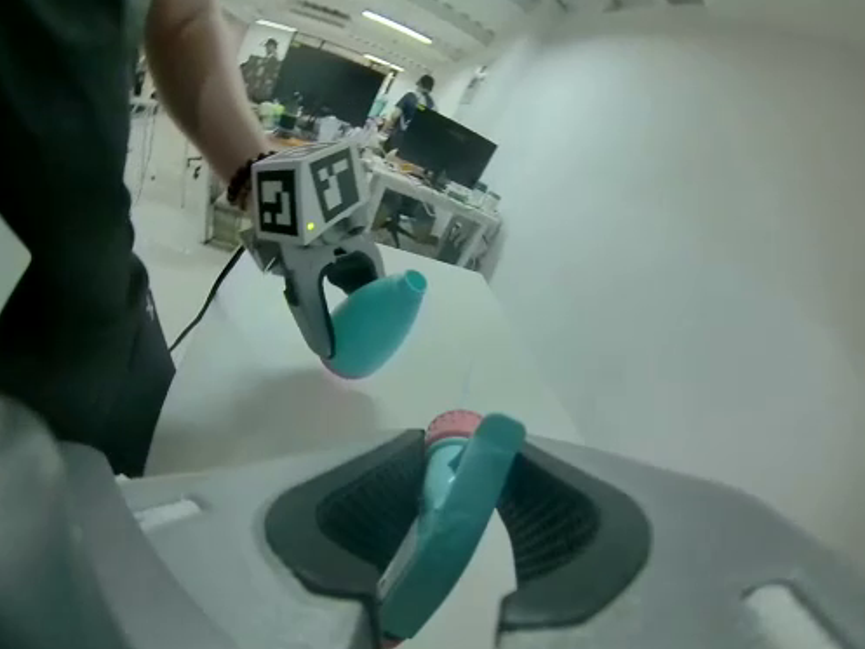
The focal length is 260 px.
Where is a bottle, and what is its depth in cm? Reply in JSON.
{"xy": [375, 322], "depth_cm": 23.4}
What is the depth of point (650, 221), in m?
0.978
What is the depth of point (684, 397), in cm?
75.0
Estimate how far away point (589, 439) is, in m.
1.034
